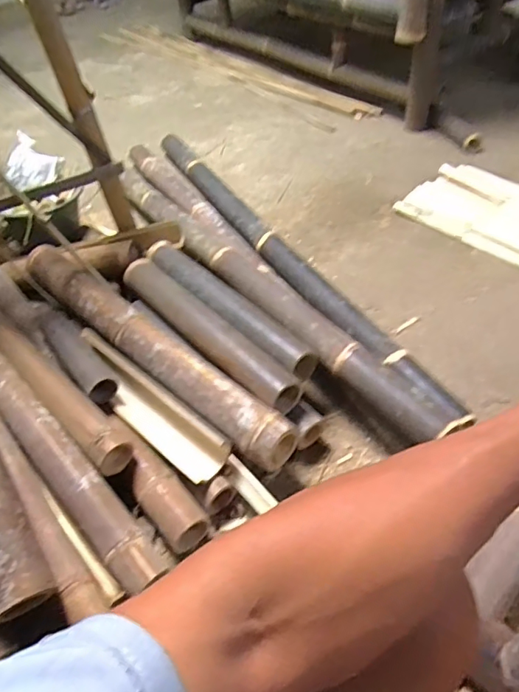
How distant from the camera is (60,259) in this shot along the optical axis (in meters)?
1.105

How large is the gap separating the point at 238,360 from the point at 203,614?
0.674m

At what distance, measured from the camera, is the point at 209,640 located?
0.221 m

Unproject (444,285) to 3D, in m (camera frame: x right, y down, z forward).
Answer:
(0.449, -0.146, 1.204)

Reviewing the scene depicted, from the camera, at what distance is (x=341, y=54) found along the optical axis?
6.084 feet

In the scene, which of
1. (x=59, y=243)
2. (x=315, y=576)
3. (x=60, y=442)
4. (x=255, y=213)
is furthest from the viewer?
(x=255, y=213)

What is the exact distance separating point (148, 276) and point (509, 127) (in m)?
1.411

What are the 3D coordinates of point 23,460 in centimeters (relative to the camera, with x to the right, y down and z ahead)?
(-36.9, 17.9, 77.3)

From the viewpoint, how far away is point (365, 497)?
10.53 inches

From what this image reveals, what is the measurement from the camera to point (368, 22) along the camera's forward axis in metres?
1.701

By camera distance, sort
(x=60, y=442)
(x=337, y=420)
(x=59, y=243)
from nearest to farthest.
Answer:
(x=60, y=442), (x=337, y=420), (x=59, y=243)

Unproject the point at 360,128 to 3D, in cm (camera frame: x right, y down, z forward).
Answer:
(36.8, -78.7, 179.7)

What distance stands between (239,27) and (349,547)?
2.618 meters

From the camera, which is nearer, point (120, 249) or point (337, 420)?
point (337, 420)

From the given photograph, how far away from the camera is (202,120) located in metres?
1.934

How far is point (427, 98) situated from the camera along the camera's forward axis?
65.71 inches

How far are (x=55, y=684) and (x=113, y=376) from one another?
0.761m

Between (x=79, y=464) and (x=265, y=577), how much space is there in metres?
0.608

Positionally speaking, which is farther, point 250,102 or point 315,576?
point 250,102

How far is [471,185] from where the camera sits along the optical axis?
4.678 feet

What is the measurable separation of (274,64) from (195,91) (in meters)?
0.424

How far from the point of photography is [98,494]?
76.0 cm

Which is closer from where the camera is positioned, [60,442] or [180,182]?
[60,442]
